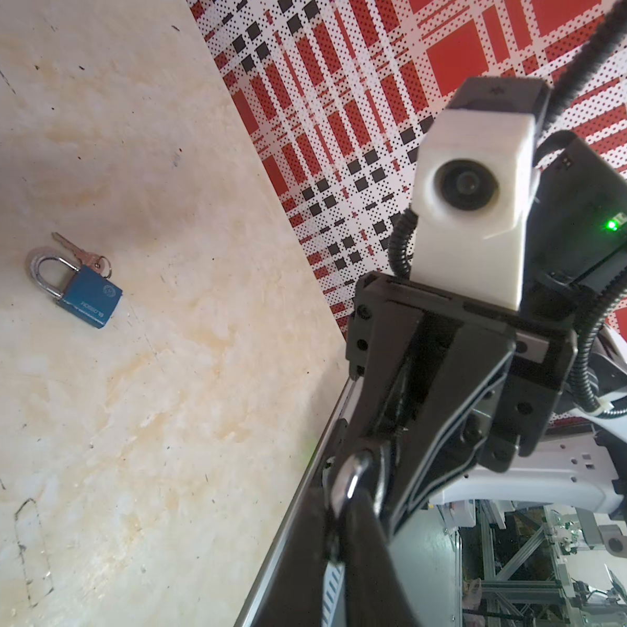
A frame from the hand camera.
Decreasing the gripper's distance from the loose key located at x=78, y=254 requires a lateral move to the left.
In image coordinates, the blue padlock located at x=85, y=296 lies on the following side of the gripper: left.
